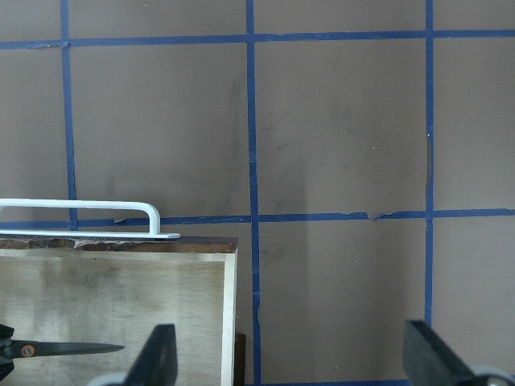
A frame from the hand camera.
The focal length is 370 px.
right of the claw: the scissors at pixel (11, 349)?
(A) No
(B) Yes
(A) No
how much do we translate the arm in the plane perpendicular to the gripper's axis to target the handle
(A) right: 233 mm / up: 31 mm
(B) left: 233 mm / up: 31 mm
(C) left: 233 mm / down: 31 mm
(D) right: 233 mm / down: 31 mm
(B) left: 233 mm / up: 31 mm
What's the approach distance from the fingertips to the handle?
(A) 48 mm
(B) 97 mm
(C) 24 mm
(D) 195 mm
(D) 195 mm
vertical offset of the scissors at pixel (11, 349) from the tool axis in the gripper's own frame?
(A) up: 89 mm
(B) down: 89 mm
(B) down: 89 mm
